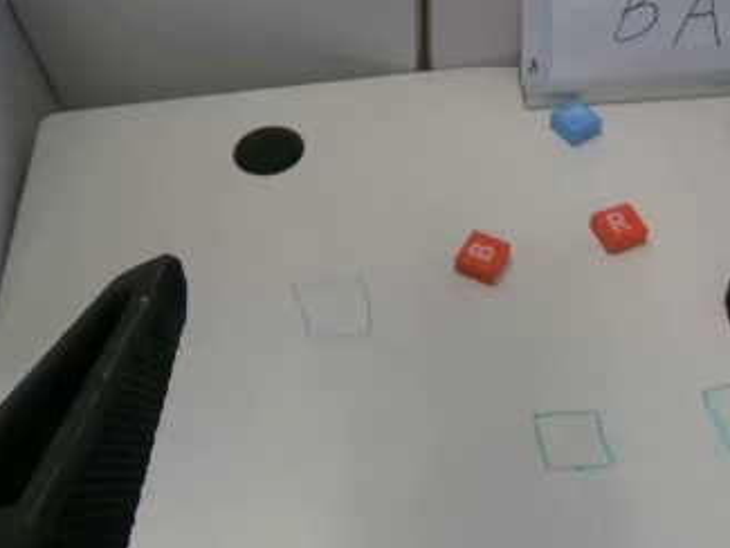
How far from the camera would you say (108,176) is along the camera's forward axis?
607 millimetres

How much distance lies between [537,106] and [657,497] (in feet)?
1.136

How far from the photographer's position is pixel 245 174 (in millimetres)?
596

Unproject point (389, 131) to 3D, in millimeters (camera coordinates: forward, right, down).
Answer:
(615, 22, -119)

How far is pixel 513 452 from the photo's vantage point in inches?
16.99

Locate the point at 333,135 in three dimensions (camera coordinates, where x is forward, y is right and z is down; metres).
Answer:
(0.618, -0.025, -0.116)

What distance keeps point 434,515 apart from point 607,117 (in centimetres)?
37.3

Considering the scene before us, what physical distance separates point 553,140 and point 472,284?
0.539 feet

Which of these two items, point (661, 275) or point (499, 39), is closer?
point (661, 275)

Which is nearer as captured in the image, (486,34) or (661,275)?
(661,275)

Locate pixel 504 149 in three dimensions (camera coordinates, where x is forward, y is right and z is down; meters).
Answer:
(0.594, 0.115, -0.102)

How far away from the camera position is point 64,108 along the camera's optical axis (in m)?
0.698

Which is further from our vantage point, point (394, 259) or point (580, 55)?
point (580, 55)

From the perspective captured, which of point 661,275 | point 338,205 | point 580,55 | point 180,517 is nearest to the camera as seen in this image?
point 180,517

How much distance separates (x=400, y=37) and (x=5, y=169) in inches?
13.51

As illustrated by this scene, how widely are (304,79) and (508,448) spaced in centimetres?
39.5

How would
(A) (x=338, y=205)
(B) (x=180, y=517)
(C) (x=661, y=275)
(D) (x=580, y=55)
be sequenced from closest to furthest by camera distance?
(B) (x=180, y=517) < (C) (x=661, y=275) < (A) (x=338, y=205) < (D) (x=580, y=55)

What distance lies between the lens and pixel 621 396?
17.68 inches

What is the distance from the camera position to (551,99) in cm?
61.8

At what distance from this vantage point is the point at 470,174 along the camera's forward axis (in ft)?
1.897

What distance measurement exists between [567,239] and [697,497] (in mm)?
205

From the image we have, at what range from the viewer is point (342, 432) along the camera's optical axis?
17.63 inches

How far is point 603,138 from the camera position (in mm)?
594
